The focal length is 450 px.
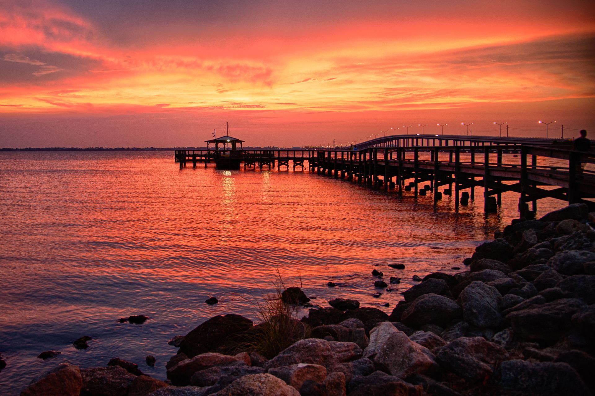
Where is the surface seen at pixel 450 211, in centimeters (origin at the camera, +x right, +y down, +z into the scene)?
(842, 77, 2495)

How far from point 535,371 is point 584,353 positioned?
0.47 metres

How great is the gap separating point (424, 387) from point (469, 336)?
185 centimetres

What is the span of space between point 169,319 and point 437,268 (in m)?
7.19

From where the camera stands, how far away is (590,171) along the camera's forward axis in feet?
44.7

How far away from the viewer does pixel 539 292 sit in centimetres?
659

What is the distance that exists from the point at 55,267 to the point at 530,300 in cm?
1283

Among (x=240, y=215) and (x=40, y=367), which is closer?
(x=40, y=367)

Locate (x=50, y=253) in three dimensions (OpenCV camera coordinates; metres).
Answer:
(-8.35, 1.88, 15.27)

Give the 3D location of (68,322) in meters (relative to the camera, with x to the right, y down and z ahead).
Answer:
(-4.65, 2.53, 9.19)

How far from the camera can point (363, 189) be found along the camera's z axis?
39969 millimetres

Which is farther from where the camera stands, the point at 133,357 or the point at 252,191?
the point at 252,191

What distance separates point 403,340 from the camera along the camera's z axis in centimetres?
502

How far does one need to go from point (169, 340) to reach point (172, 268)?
526cm

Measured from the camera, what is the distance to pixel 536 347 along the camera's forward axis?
5082 mm

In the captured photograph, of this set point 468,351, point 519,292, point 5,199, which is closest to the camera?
point 468,351

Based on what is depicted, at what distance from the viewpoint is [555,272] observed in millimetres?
7004

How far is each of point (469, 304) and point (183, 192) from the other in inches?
1363

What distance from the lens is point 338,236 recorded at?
58.9 ft

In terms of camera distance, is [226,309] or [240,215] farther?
[240,215]

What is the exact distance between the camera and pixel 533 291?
22.0 ft

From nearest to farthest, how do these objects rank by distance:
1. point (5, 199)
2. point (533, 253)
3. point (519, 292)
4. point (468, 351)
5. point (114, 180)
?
point (468, 351) < point (519, 292) < point (533, 253) < point (5, 199) < point (114, 180)

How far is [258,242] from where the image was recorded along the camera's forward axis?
16.9 metres
